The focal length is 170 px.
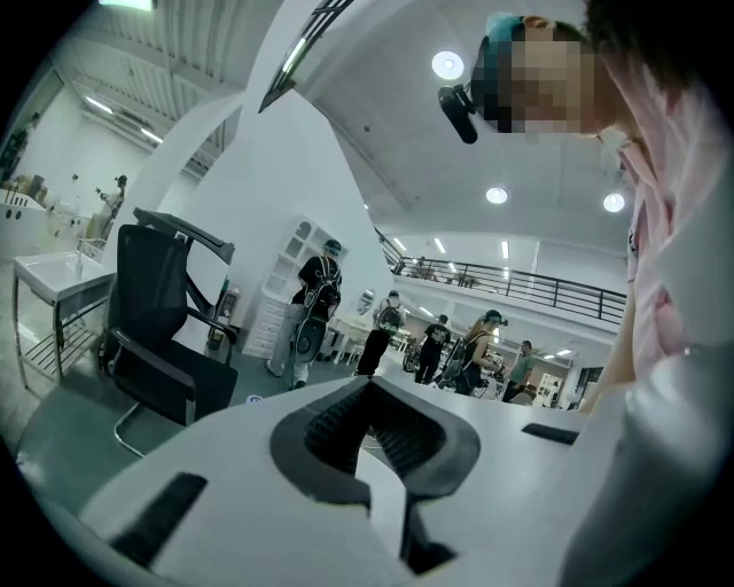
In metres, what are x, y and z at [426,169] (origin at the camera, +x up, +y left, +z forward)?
(3.824, -1.844, 4.569)

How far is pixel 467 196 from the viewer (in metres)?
4.65

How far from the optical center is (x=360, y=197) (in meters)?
2.92

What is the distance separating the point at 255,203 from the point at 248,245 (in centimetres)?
55.9

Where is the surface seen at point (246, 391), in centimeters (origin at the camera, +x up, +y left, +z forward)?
(-84.9, 102.1, 116.2)

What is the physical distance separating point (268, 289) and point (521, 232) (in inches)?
280.59

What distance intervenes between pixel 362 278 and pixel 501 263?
5773 mm

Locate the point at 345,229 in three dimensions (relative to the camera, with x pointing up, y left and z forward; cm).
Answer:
(105.3, 36.0, 283.6)

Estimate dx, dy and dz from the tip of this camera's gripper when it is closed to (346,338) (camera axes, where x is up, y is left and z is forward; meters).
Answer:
(-0.781, 0.359, 2.845)

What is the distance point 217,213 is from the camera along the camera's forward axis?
1591 millimetres

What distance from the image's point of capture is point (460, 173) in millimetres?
4117

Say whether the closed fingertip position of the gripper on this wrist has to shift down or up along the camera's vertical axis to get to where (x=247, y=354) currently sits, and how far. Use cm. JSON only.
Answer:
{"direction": "down", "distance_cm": 68.0}

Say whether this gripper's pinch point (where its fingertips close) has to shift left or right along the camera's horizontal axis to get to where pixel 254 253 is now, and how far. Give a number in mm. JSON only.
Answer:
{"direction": "left", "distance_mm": 1481}

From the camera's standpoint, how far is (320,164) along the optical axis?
2273 mm

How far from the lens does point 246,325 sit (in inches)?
76.42

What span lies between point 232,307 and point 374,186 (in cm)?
640.4

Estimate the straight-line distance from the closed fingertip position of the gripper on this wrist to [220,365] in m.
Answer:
1.08

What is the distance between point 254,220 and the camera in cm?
190.0

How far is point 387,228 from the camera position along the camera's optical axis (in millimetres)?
7677

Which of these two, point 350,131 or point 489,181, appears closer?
point 489,181

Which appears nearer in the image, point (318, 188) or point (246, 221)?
point (246, 221)

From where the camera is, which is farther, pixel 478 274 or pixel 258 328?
pixel 478 274

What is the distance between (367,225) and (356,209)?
0.39m

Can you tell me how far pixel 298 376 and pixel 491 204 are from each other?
21.114ft

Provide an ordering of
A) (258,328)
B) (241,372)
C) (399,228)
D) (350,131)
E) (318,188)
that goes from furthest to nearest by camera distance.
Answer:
1. (399,228)
2. (350,131)
3. (318,188)
4. (258,328)
5. (241,372)

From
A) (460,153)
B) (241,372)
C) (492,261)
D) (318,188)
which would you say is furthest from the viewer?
(492,261)

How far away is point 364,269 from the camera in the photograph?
3319 millimetres
